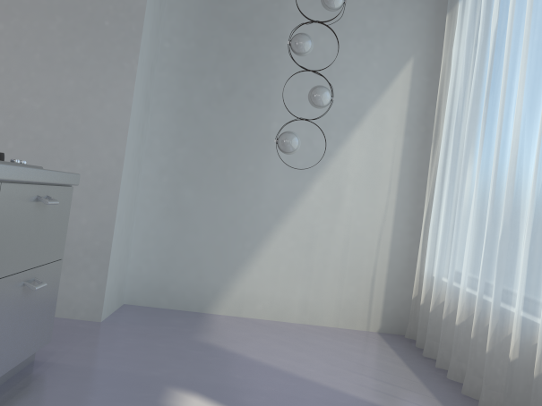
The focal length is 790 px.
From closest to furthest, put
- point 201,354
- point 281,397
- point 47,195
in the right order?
point 47,195, point 281,397, point 201,354

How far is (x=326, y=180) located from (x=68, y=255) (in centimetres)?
198

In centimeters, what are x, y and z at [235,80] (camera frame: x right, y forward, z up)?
(-27, 604, 93)

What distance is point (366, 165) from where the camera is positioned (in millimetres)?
6054

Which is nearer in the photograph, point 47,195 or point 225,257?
point 47,195

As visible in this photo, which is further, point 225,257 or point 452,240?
point 225,257

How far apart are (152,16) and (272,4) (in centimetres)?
102

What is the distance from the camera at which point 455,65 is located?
17.7 ft

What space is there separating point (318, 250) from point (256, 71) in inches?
56.7

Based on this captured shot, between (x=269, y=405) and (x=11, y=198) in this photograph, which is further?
(x=269, y=405)

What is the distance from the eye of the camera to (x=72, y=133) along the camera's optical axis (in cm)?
516

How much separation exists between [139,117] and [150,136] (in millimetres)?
515

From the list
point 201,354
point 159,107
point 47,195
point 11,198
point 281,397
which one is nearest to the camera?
point 11,198

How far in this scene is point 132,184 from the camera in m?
5.62

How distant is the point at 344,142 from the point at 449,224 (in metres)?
1.29

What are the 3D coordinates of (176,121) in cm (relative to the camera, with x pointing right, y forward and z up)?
(-71, 603, 62)

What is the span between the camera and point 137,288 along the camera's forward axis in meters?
6.03

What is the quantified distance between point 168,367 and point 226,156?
228cm

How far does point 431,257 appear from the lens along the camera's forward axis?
5.41 metres

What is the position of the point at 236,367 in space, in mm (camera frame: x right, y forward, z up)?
(-179, 4264, -868)

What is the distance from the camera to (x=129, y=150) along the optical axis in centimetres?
531

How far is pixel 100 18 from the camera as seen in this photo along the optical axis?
516 centimetres

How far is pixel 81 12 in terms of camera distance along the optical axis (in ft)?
16.9
